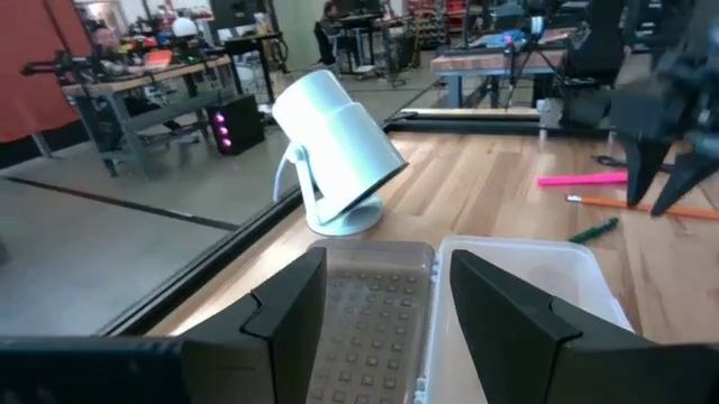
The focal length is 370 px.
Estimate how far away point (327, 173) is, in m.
0.42
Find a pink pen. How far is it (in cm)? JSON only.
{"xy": [598, 178], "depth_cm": 49.7}
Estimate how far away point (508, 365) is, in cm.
7.5
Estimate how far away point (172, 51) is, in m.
3.69
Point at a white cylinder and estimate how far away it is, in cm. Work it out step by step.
Pixel: (326, 122)
Edges: (294, 84), (371, 193)
Apparent size = sqrt((371 - 294)^2 + (193 - 84)^2) = 133 px
Actual size: about 15.2 cm
Depth = focal length * actual size / apparent size = 370 * 15.2 / 133 = 42.3 cm
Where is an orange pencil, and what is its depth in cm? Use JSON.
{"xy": [692, 211], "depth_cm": 40.6}
